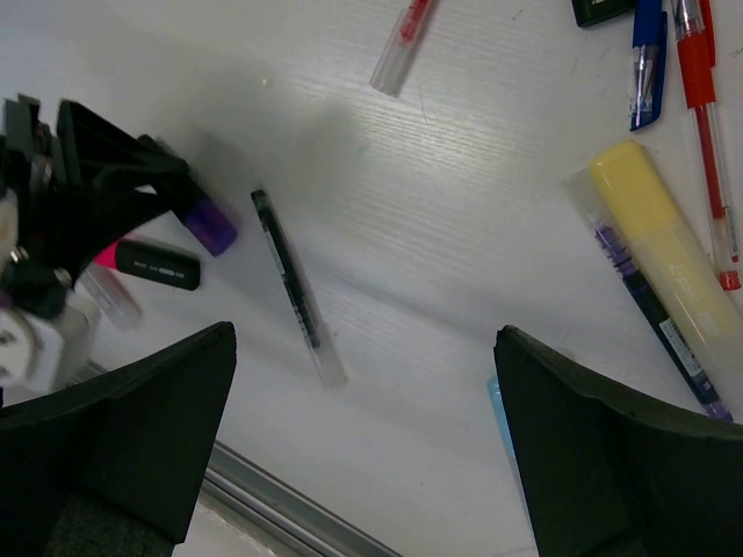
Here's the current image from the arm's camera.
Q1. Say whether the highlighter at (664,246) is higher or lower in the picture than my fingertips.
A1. higher

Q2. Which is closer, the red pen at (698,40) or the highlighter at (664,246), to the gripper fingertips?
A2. the highlighter

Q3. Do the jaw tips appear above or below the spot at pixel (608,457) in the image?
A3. above

